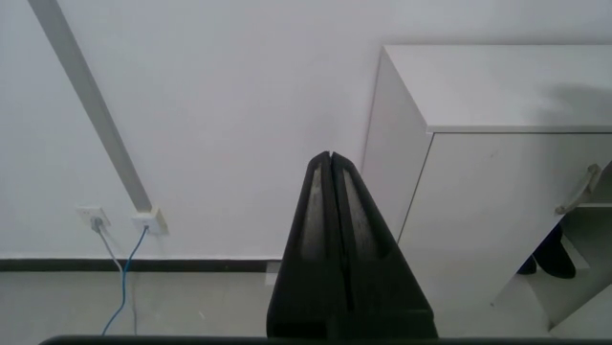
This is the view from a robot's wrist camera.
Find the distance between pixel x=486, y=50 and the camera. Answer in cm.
58.0 centimetres
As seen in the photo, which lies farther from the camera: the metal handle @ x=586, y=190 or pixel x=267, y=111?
pixel x=267, y=111
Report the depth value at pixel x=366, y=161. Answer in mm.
761 millimetres
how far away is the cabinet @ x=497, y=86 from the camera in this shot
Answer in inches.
18.2 inches
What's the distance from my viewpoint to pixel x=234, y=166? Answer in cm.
81.8 centimetres
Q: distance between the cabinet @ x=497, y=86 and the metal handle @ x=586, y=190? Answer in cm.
19.8 centimetres
